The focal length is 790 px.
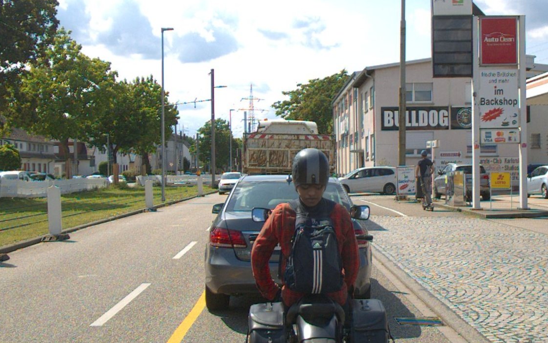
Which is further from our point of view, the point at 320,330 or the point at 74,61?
the point at 74,61

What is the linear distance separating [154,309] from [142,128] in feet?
220

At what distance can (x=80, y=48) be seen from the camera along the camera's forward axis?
62.1 m

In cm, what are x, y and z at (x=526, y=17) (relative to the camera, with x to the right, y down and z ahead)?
(827, -479, 2560)

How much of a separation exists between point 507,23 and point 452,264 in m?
15.0

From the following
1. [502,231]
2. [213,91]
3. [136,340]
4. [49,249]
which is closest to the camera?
[136,340]

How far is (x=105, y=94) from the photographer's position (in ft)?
190

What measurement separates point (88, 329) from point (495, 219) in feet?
53.5

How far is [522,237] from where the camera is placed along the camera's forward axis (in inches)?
644

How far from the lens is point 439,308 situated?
8955mm

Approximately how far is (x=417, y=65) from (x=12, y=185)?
25.0 meters

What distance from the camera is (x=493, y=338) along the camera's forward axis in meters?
7.14

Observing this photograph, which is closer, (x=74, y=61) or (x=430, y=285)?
(x=430, y=285)

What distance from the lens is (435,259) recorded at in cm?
1347

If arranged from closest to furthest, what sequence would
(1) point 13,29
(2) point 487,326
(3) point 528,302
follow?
(2) point 487,326 → (3) point 528,302 → (1) point 13,29

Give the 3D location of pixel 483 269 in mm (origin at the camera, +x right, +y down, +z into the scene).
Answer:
(3148, 1408, 11782)

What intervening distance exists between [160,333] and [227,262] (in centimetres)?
92

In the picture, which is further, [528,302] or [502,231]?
[502,231]

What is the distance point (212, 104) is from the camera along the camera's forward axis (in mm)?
70107

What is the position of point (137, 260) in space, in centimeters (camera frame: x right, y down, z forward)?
(-237, 147, 1382)

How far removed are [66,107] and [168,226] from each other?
120ft

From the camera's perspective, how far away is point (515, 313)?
8.26m

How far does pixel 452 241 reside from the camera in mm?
16266
